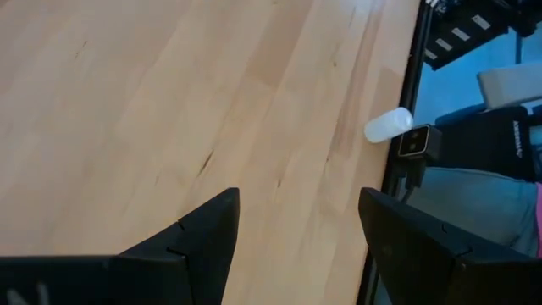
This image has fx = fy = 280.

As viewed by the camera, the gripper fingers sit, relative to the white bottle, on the left.
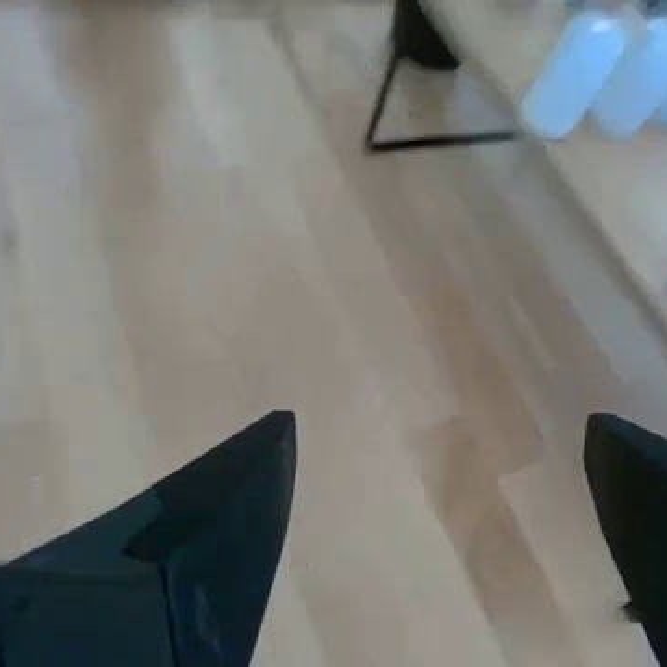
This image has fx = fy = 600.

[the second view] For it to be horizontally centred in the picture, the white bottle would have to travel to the left.
